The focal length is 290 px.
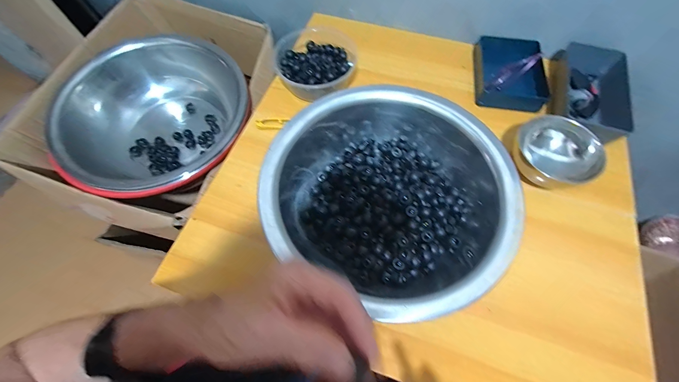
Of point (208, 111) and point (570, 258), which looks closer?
point (570, 258)

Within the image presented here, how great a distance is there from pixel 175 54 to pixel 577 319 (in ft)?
2.625

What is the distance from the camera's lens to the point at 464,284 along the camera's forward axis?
0.934ft

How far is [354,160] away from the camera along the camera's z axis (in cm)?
41.7

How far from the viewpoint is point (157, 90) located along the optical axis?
61.0 centimetres

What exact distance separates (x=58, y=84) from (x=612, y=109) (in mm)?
936

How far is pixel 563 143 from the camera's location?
40.8 cm

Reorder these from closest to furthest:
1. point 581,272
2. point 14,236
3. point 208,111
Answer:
point 581,272
point 208,111
point 14,236

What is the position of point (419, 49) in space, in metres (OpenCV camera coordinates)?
(0.159, -0.280, 0.569)

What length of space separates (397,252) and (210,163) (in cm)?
33.6

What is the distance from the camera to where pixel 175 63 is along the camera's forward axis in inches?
23.50

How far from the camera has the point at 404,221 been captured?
0.370 m

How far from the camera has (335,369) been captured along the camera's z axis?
0.168m

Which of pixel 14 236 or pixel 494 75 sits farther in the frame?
pixel 14 236

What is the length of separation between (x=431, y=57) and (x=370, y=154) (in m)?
0.274

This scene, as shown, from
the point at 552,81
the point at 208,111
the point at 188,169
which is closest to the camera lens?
the point at 188,169

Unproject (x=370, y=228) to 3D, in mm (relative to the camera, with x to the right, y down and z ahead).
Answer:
(39, 48, 367)

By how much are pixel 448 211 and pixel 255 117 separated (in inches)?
13.49

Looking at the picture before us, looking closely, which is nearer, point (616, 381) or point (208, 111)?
point (616, 381)

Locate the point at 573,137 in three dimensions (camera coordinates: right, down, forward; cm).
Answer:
(33.4, -7.7, 41.1)

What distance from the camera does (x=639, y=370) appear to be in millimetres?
325

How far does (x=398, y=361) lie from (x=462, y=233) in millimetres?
171

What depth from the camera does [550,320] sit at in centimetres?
35.1
